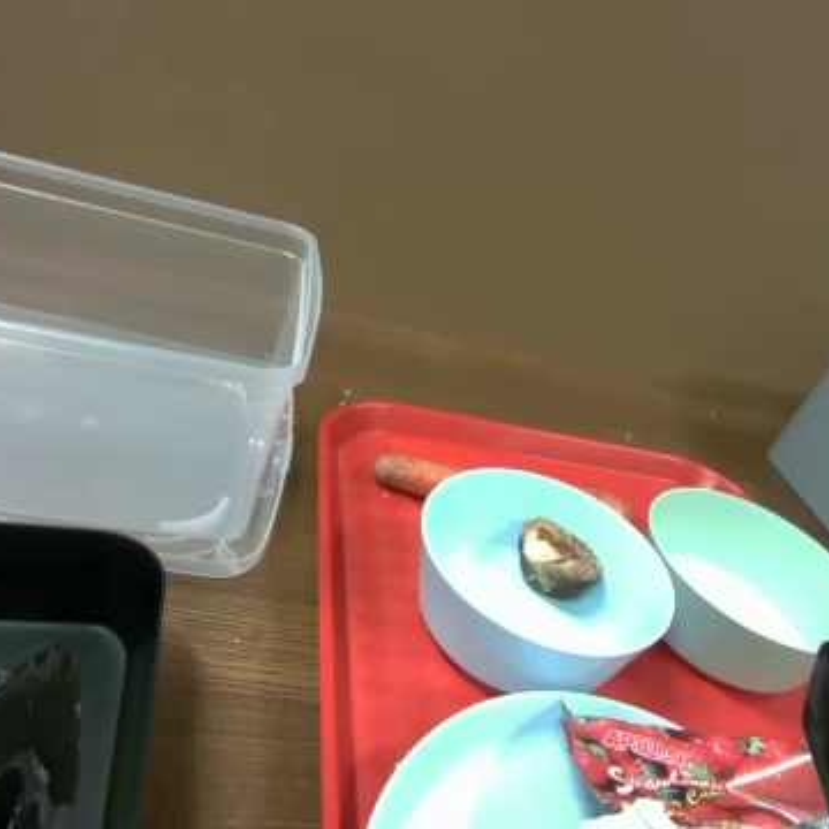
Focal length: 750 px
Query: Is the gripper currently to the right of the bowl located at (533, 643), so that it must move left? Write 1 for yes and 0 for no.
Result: 0
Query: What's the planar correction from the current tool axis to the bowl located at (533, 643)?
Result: right: 32mm, down: 134mm
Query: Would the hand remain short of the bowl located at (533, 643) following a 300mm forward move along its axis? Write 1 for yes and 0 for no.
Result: 0
